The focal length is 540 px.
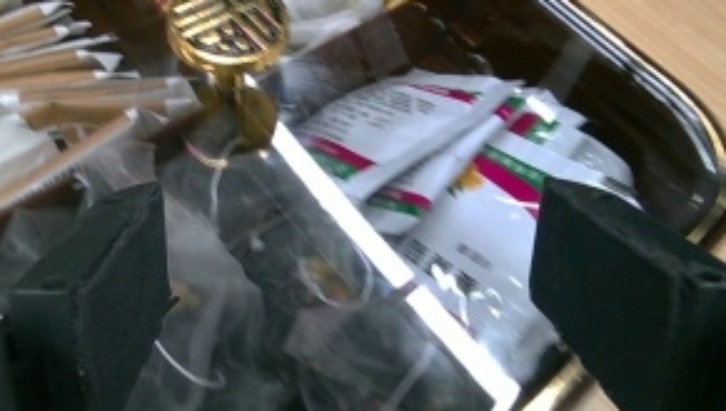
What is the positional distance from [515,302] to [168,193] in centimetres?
10.4

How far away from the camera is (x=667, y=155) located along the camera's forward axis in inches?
8.05

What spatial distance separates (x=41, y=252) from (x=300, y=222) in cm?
7.0

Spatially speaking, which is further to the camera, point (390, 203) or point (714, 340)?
point (390, 203)

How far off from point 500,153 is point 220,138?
0.311 ft

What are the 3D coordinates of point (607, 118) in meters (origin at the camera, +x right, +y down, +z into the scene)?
(0.094, -0.034, 0.219)

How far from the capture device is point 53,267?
0.064m

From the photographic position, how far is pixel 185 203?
0.471 ft

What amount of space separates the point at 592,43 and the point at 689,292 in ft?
0.533

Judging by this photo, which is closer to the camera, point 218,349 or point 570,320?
point 570,320

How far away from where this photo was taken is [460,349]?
142 mm

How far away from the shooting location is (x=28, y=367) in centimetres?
5.8

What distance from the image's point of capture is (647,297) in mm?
73

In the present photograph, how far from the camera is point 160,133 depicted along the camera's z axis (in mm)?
154

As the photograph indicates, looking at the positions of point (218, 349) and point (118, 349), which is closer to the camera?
point (118, 349)

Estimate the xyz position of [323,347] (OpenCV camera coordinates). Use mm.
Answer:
(-10, 35, 136)

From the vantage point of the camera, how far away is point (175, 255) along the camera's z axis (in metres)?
0.135
